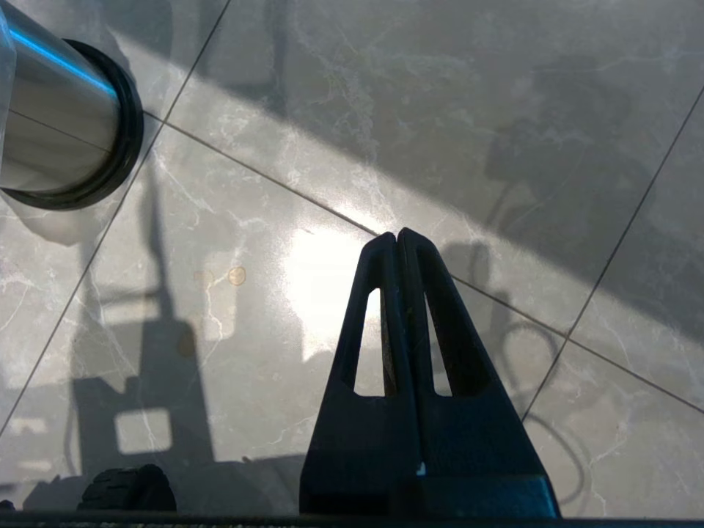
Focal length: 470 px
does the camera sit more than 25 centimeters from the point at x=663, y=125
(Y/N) Y.
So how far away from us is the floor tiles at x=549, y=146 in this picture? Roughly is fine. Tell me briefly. About 58 centimeters from the camera.
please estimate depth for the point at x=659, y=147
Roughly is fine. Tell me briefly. Roughly 57 centimeters from the viewpoint.
